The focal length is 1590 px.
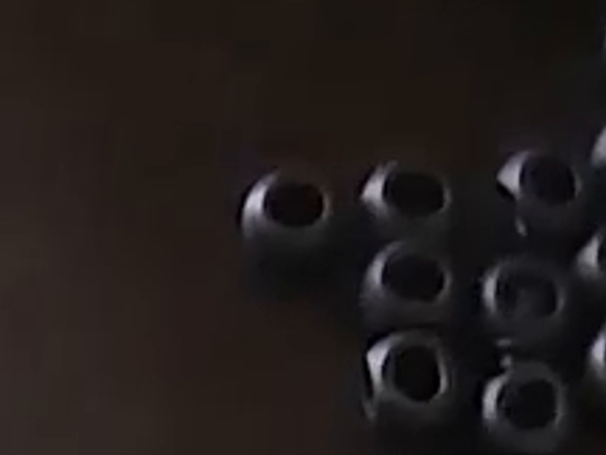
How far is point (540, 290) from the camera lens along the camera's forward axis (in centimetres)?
22.8

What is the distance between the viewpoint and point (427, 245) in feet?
0.741

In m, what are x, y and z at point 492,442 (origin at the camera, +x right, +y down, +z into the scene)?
(0.026, 0.030, 0.220)

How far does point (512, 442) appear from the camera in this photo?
0.720ft

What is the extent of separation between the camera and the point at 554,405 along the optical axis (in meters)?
0.221

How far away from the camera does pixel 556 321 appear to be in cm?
22.6

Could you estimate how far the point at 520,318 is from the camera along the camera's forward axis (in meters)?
0.227

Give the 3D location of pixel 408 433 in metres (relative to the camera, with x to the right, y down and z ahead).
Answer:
(0.015, 0.029, 0.224)

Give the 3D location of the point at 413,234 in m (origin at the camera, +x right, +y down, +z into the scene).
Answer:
(0.016, 0.001, 0.227)

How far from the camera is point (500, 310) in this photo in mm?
227

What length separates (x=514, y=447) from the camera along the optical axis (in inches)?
8.63

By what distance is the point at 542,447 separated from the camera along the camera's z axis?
0.219 meters
